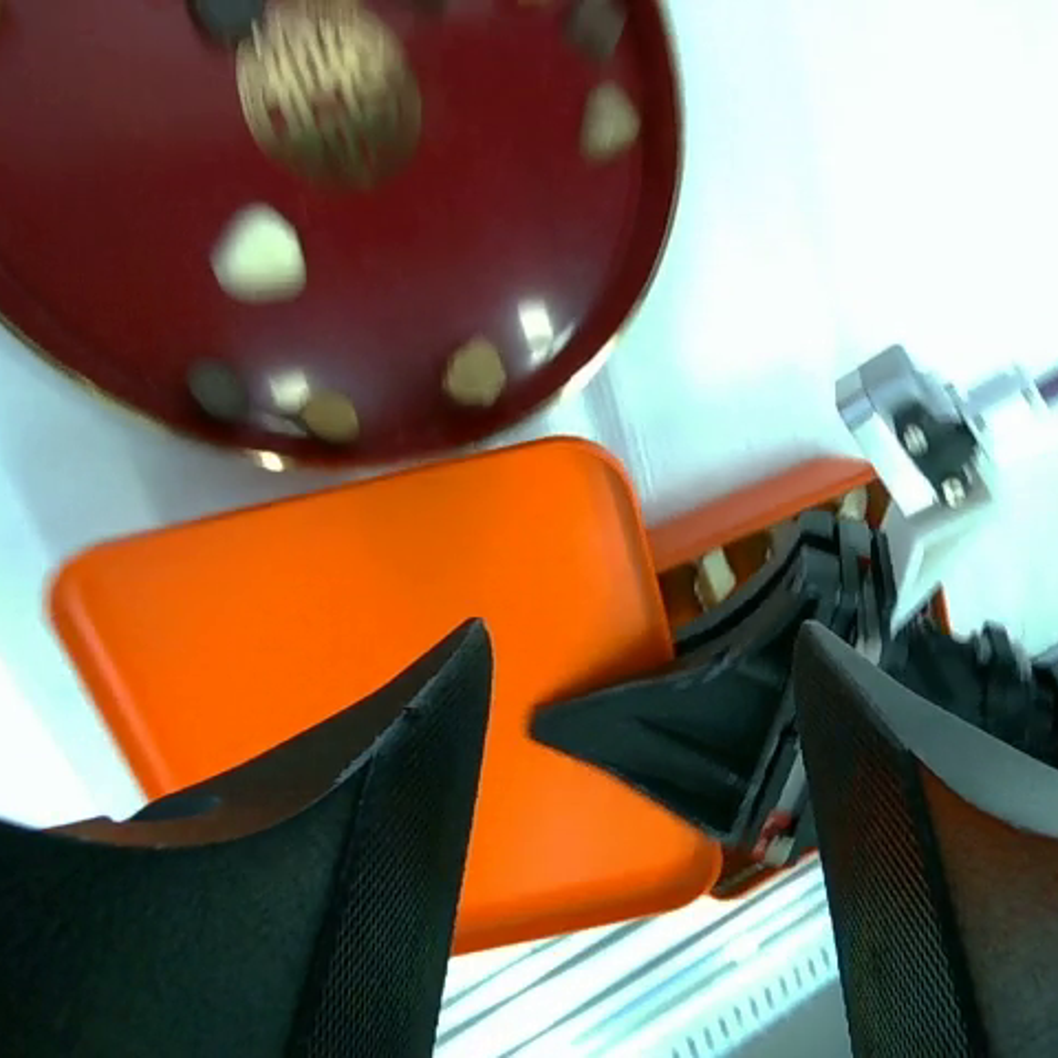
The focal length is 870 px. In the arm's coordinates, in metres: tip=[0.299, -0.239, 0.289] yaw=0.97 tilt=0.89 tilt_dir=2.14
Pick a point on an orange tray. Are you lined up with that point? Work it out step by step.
Orange tray: pixel (221, 633)
Going straight down, the gripper lands at: (449, 556)
Error right in the image ~ -0.068 m
Error up in the image ~ -0.025 m
Image right, in the arm's axes = (cos(yaw), sin(yaw)) = (cos(0.97), sin(0.97)) = (0.565, 0.825)
Image up, in the arm's axes = (-sin(yaw), cos(yaw)) = (-0.825, 0.565)
Move = error right * image right + error up * image up = -0.068 * (0.565, 0.825) + (-0.025) * (-0.825, 0.565) = (-0.018, -0.070) m
Goal = tip + move = (0.299, -0.239) + (-0.018, -0.070) = (0.281, -0.309) m
Length of the move = sqrt((-0.018)**2 + (-0.070)**2) = 0.072 m
Lined up (within 0.02 m)? 0.072 >= 0.02, so no
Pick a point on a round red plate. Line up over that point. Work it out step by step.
Round red plate: pixel (122, 137)
Going straight down, the gripper lands at: (449, 556)
Error right in the image ~ -0.096 m
Error up in the image ~ 0.152 m
Image right, in the arm's axes = (cos(yaw), sin(yaw)) = (cos(0.97), sin(0.97)) = (0.565, 0.825)
Image up, in the arm's axes = (-sin(yaw), cos(yaw)) = (-0.825, 0.565)
Move = error right * image right + error up * image up = -0.096 * (0.565, 0.825) + 0.152 * (-0.825, 0.565) = (-0.180, 0.007) m
Goal = tip + move = (0.299, -0.239) + (-0.180, 0.007) = (0.119, -0.232) m
Length of the move = sqrt((-0.180)**2 + 0.007**2) = 0.180 m
Lined up before moving (within 0.02 m)? 0.180 >= 0.02, so no
